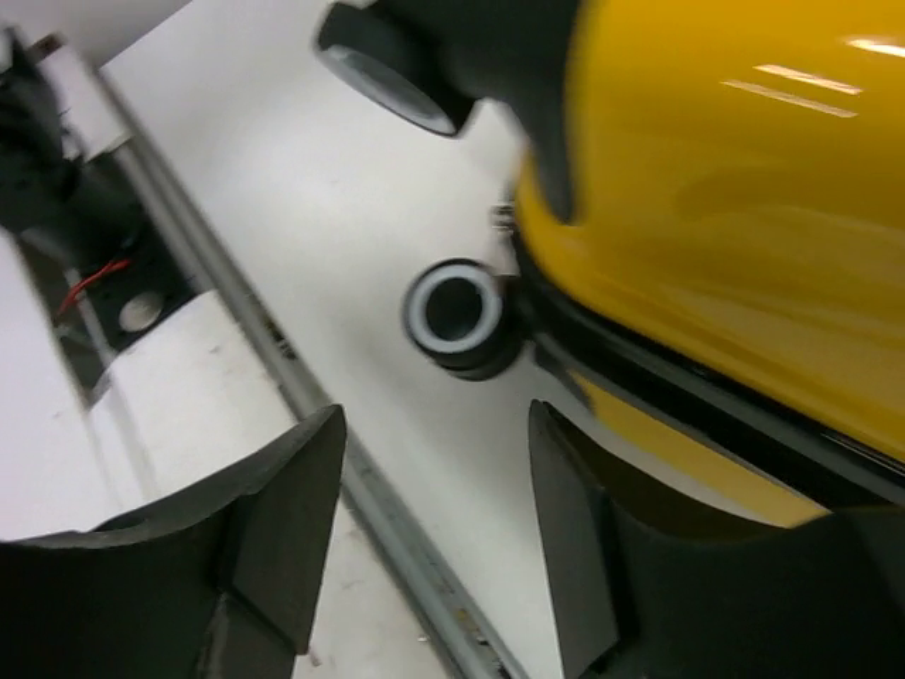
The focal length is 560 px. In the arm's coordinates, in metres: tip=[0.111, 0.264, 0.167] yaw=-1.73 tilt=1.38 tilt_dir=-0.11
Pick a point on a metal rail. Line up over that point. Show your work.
Metal rail: at (398, 538)
Going straight down, the gripper lands at: (523, 521)
Error right in the image ≈ -0.065 m
Error up in the image ≈ -0.005 m
Image right, in the arm's axes = (cos(yaw), sin(yaw)) = (cos(-1.73), sin(-1.73)) = (-0.159, -0.987)
Image up, in the arm's axes = (-sin(yaw), cos(yaw)) = (0.987, -0.159)
Move = error right × image right + error up × image up = -0.065 × (-0.159, -0.987) + (-0.005) × (0.987, -0.159) = (0.005, 0.065) m
Target = tip + move = (0.111, 0.264) + (0.005, 0.065) = (0.116, 0.329) m
Distance to move = √(0.005² + 0.065²) = 0.065 m
Lined up before moving (within 0.02 m)? 0.065 ≥ 0.02, so no
